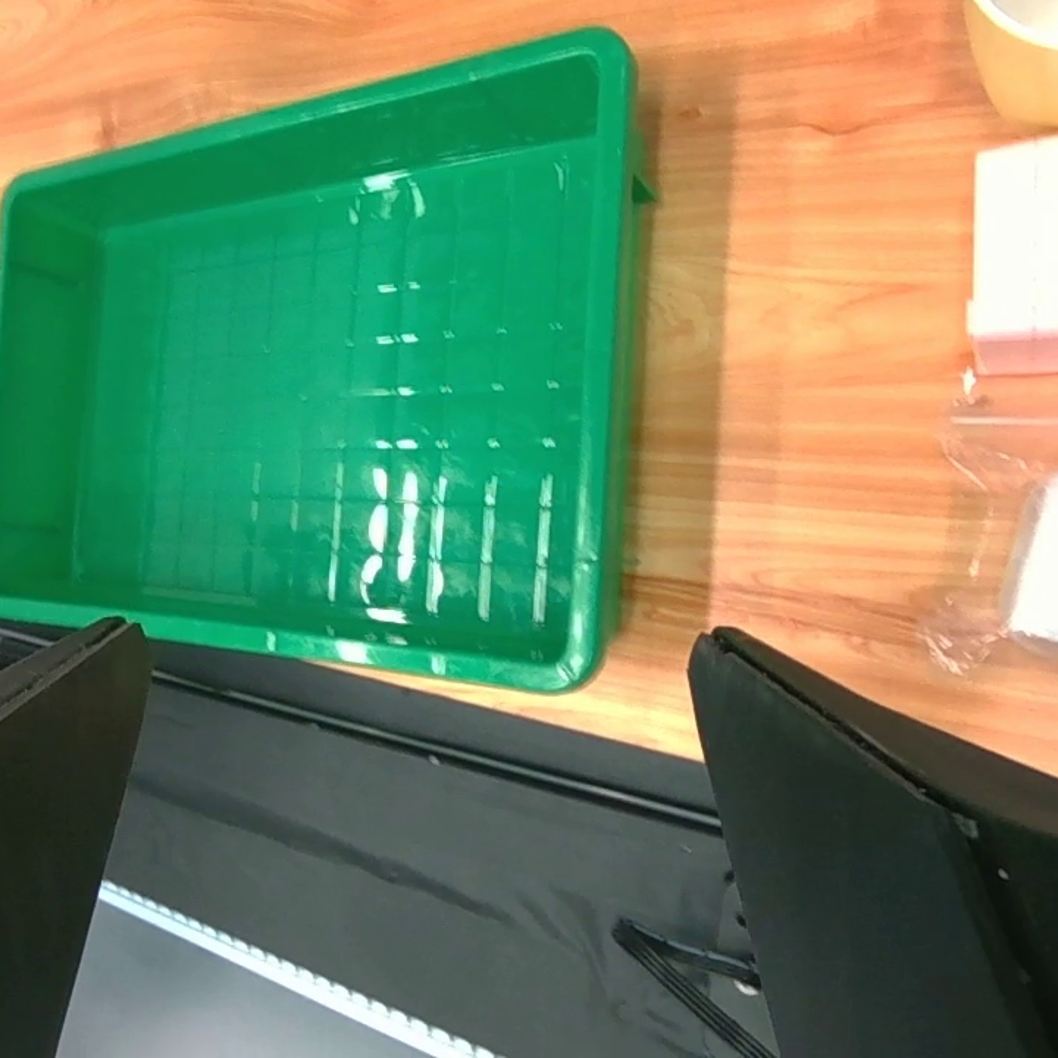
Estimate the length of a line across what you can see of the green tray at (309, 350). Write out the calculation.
Physical size ≈ 24.7 cm
Edge pixels: (287, 655), (338, 95)
Size in pixels = √((338 − 287)² + (655 − 95)²) = 562 px
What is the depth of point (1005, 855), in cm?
6.7
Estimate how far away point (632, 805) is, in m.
0.387
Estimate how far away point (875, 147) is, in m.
0.352
